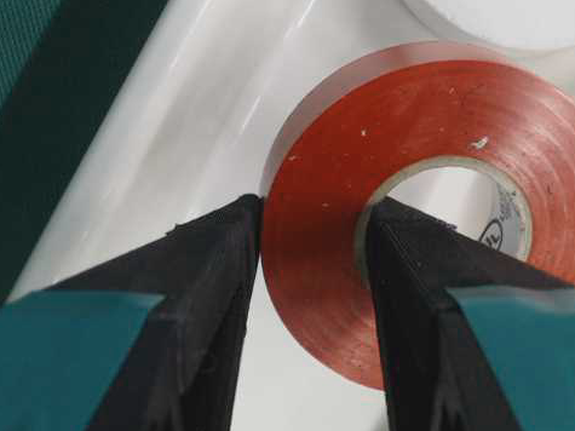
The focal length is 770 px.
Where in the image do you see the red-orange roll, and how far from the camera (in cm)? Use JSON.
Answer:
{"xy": [448, 206], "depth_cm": 21.4}

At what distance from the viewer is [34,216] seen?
0.215 meters

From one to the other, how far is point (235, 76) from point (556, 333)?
0.453ft

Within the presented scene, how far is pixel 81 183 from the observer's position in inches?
6.80

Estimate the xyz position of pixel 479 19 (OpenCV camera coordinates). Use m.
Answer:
(0.049, -0.049, 0.192)

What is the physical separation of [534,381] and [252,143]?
14.5 centimetres

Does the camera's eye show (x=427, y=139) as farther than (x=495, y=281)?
Yes

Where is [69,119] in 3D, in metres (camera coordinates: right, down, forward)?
(-0.060, -0.027, 0.212)

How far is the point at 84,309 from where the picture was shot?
9.3 centimetres

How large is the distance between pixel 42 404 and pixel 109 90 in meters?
0.148

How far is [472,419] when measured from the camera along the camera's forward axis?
73 millimetres

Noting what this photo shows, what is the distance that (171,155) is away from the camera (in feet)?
0.635

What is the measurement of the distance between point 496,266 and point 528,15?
0.107 metres

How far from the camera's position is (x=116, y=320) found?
3.57 inches

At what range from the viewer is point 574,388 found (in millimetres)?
73

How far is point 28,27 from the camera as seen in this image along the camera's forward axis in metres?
0.208

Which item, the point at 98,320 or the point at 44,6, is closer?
the point at 98,320

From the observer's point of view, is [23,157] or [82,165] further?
[23,157]
